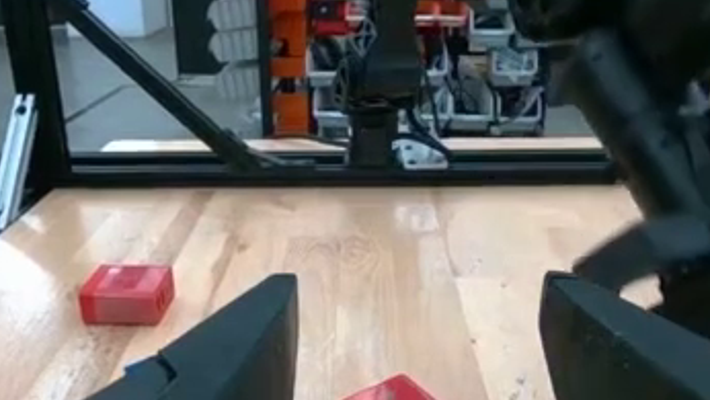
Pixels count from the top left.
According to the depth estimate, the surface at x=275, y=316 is 87 mm from the camera.
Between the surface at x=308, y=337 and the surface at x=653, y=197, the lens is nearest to the surface at x=653, y=197.
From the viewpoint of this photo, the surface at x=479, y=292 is 525 mm away.
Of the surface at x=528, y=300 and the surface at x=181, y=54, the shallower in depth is the surface at x=528, y=300.
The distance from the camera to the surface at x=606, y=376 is 83 mm.
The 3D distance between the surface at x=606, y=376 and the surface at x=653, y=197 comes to 262 mm.
